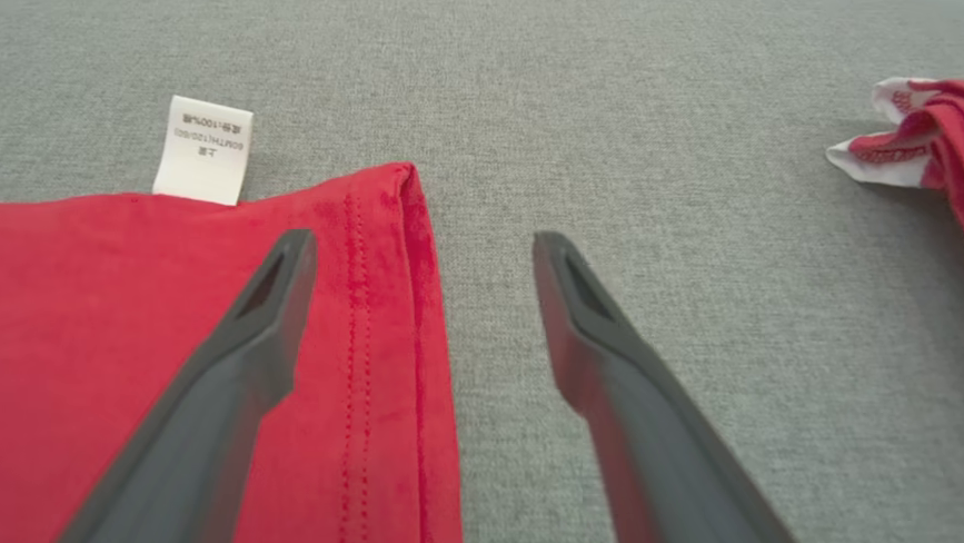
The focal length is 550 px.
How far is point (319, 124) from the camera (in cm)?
20.5
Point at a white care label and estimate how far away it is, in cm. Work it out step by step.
Pixel: (209, 128)
Edge pixels: (195, 198), (214, 104)
Size in the image = √((214 - 195)² + (198 - 104)²) = 96 px
Actual size ≈ 3.0 cm
Distance from the camera = focal length × actual size / size in the image = 550 × 3.0 / 96 = 17.2 cm
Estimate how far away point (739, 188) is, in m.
0.18
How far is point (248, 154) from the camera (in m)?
0.20
